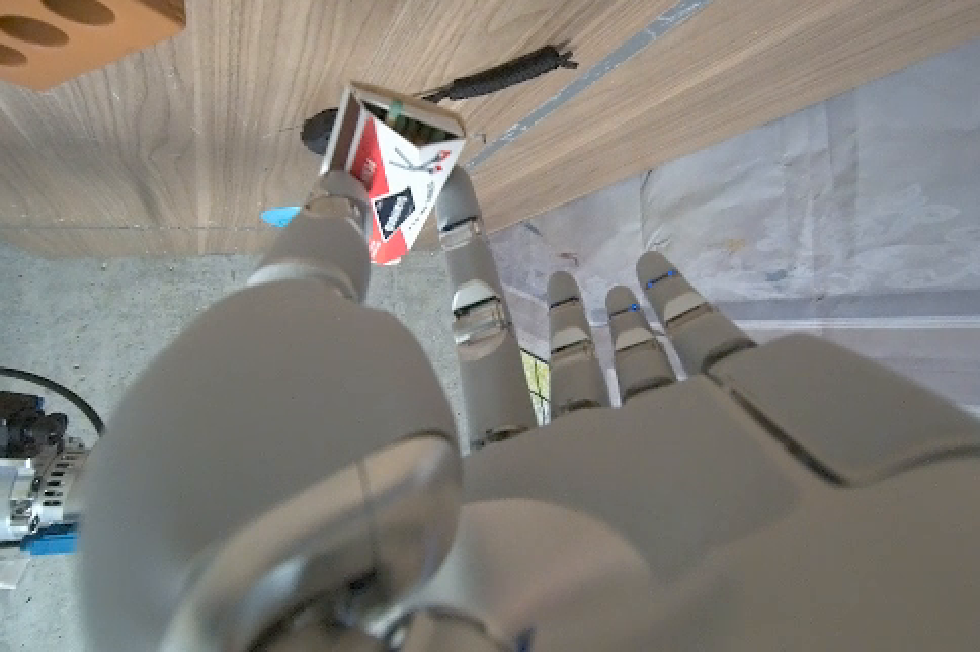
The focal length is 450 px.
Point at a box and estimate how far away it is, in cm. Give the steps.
Location: (399, 136)
Edge pixels: (329, 147), (437, 199)
Apparent size = sqrt((437 - 329)^2 + (199 - 147)^2) = 120 px
True size ≈ 3.3 cm
Depth = focal length * true size / apparent size = 450 * 3.3 / 120 = 12.4 cm
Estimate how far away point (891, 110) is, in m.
0.403
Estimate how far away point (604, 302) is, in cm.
69.9
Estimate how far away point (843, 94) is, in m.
0.433
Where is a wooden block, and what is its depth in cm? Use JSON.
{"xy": [25, 1], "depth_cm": 16.2}
